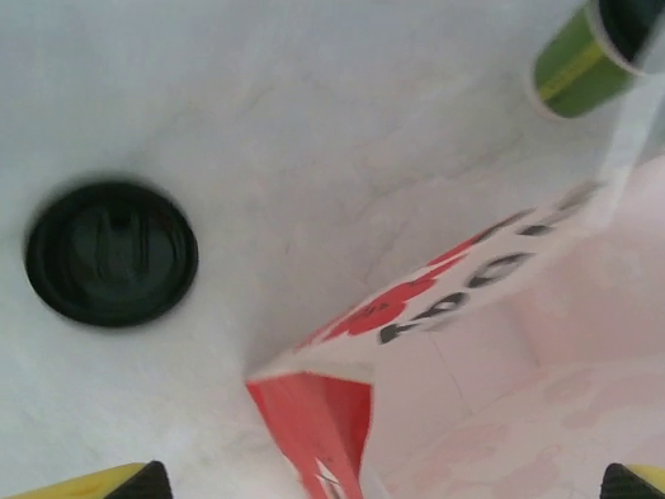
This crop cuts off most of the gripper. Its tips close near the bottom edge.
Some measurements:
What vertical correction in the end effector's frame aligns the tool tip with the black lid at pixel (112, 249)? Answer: The TCP, moving up or down in the end effector's frame to center on the black lid at pixel (112, 249), needs to go 0.029 meters down.
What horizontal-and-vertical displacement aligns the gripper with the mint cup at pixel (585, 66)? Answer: Move 0.153 meters to the right and 0.069 meters up.
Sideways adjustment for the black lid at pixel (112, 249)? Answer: 0.161 meters to the left or so.
